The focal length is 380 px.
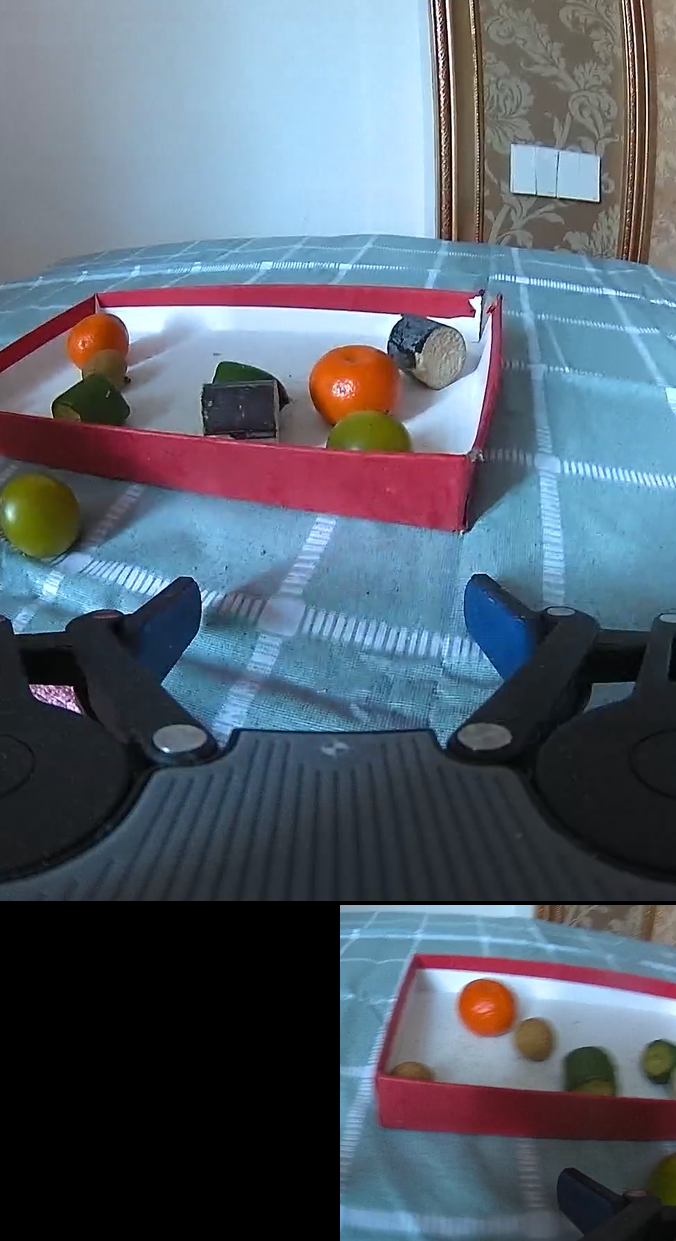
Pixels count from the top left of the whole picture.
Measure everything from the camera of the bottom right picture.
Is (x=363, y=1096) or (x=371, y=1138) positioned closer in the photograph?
(x=371, y=1138)

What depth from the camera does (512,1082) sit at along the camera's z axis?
0.765ft

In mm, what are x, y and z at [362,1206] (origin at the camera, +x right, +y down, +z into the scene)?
(-61, 58, 145)

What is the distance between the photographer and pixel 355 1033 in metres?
0.257

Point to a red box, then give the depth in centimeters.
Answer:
(584, 1115), 18.7 centimeters

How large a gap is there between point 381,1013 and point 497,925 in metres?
0.362

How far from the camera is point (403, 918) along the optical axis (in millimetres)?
566

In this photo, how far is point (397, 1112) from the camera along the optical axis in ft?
0.581

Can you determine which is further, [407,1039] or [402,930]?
[402,930]

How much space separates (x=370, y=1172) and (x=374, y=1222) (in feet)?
0.094

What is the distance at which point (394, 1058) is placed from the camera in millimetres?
221

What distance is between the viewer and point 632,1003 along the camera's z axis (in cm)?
35.9

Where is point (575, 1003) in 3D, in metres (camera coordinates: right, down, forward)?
(0.065, -0.064, 0.344)

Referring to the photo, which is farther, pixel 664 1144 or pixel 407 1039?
pixel 407 1039

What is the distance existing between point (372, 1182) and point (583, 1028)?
212 mm

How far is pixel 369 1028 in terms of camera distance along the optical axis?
0.872ft

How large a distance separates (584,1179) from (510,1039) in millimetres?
160

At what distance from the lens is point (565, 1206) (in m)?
0.133
